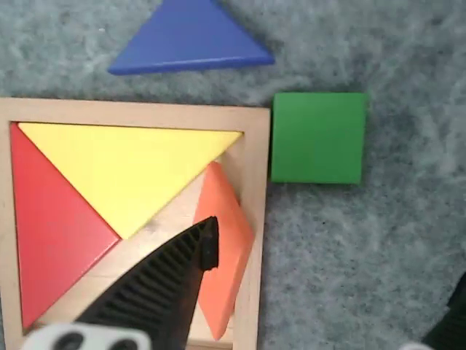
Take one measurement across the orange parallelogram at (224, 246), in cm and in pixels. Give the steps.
Physical size ≈ 7.0 cm
Opposite edges: (219, 164), (229, 318)
Size in the image = √((229 - 219)² + (318 - 164)²) = 154 px
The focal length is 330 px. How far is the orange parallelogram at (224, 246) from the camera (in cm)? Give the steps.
Depth = focal length · physical size / size in the image = 330 · 7.0 / 154 = 15.0 cm
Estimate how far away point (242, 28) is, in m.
0.13
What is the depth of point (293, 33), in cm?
13.9
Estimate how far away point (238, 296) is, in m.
0.15
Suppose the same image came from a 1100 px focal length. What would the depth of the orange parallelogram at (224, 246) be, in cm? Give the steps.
Depth = focal length · physical size / size in the image = 1100 · 7.0 / 154 = 50.0 cm
